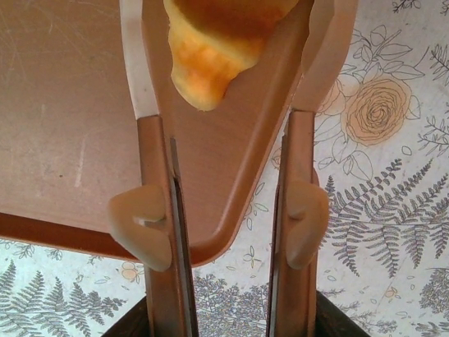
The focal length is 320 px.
Looking down the gripper's axis, the fingertips are behind the brown rectangular tray at x=48, y=145 by 96 millimetres.
In the wrist view, the vertical jog that puts the tool tip in line with the brown rectangular tray at x=48, y=145 is 20 millimetres up.
Lining my fingers up with the brown rectangular tray at x=48, y=145 takes a sideways move of 98 millimetres to the left.
